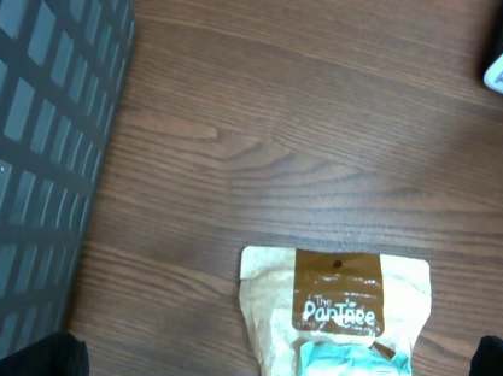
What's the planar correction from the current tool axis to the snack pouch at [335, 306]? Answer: Right: 4.9 cm / down: 11.8 cm
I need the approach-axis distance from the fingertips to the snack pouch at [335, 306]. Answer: 16.6 cm
